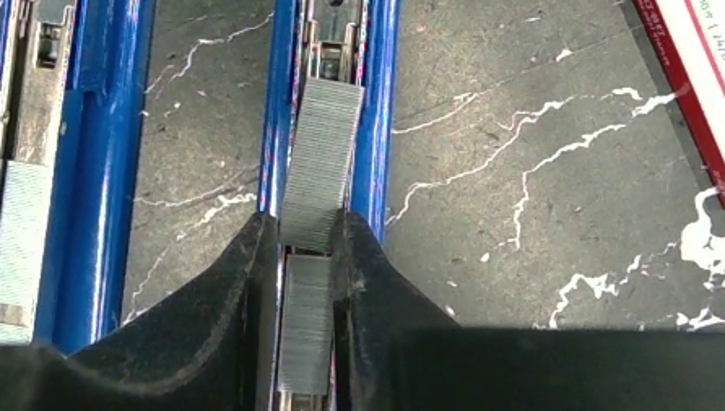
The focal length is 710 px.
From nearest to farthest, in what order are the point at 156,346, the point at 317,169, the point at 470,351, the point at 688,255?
the point at 470,351 < the point at 156,346 < the point at 317,169 < the point at 688,255

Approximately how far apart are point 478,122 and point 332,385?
78 millimetres

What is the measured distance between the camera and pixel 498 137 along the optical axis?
7.54 inches

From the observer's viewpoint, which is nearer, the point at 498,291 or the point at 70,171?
the point at 70,171

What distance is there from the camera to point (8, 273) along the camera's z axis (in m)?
0.171

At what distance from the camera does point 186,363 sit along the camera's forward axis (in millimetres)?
71

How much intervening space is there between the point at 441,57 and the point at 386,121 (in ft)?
0.077

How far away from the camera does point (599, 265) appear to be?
0.650 feet

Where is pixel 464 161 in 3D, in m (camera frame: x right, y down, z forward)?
(0.028, -0.012, 0.193)

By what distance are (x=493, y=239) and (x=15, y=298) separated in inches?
4.88

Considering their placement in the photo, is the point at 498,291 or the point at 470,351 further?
the point at 498,291

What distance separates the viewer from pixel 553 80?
7.43 inches

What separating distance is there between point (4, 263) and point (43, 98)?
0.042m

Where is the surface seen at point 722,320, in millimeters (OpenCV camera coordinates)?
(100, 32, 201)

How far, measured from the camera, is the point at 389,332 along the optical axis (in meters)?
0.084

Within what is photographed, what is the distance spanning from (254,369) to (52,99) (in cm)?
10.1

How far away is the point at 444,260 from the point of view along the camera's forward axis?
198 millimetres

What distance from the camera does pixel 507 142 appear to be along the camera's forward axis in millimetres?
192

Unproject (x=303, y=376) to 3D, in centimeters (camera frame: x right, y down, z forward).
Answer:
(-1.4, 3.9, 16.6)

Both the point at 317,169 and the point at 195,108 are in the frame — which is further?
the point at 195,108

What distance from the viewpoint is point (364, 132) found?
0.176 m

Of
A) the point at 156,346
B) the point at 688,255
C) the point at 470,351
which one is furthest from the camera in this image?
the point at 688,255

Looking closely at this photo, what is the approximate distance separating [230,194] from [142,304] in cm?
4.1
